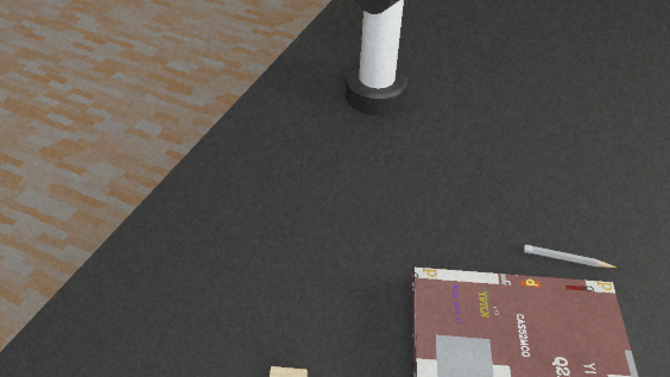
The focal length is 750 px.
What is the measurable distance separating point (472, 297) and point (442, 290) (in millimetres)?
29

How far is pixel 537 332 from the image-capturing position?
72.3cm

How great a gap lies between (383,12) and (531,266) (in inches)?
13.43

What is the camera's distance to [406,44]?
1.110m

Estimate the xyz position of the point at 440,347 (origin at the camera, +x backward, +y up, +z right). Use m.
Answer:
(-0.707, -0.147, 0.097)

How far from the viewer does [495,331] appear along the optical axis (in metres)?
0.722

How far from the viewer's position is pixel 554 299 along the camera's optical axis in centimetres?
75.2

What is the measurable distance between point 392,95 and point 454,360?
1.273ft

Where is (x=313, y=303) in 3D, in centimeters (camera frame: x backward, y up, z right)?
(-76.6, -11.7, -2.2)

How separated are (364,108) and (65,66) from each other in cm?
152.8

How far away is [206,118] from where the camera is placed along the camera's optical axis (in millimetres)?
2067

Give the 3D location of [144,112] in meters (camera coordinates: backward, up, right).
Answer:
(-2.076, 0.213, -0.535)

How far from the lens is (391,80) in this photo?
972mm

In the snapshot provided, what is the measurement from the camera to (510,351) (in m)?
0.707

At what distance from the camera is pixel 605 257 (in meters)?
0.826

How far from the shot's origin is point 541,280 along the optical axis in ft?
2.522
